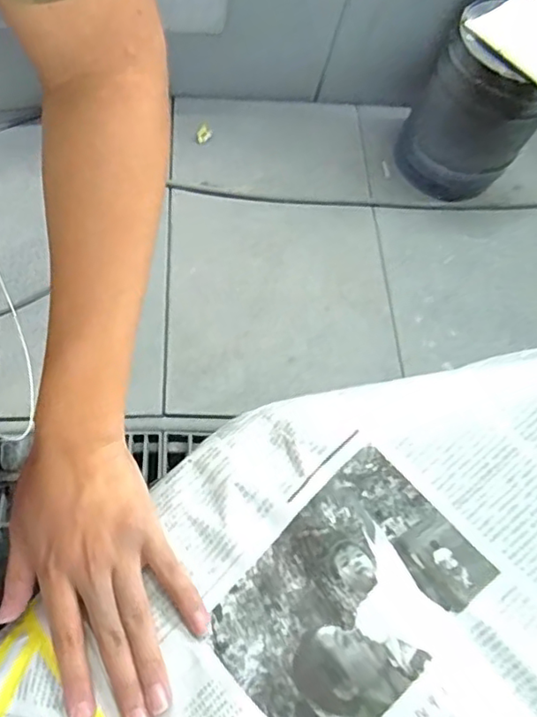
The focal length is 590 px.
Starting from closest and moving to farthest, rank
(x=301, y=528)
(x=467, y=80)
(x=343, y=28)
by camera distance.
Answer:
(x=301, y=528)
(x=467, y=80)
(x=343, y=28)

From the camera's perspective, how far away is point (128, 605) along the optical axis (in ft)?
1.229

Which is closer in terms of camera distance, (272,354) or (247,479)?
(247,479)

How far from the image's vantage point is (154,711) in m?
0.361

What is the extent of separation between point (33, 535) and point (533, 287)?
1.351 meters

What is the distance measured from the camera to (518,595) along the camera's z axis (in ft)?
1.279

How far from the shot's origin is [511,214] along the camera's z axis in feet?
5.090

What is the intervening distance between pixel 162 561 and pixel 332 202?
119.4cm

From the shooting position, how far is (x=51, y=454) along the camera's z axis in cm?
37.5

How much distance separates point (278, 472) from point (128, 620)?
132 millimetres

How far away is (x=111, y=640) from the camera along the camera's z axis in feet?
1.215

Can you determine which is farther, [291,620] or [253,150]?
[253,150]

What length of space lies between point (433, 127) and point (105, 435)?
1201 millimetres

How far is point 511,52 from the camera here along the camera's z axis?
138.3 cm

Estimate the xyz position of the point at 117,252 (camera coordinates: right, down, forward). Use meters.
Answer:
(-0.092, -0.064, 0.343)

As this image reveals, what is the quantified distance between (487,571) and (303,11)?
1357 millimetres

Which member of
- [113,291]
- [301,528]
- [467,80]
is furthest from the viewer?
[467,80]

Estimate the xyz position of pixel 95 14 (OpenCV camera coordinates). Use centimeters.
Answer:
(-8.8, -17.7, 27.9)

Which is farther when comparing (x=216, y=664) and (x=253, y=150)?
(x=253, y=150)

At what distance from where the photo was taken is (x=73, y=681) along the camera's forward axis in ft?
1.206

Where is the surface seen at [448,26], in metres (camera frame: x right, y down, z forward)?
(0.409, -0.774, 1.395)

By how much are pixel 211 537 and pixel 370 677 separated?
0.387 feet

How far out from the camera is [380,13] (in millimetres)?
1384
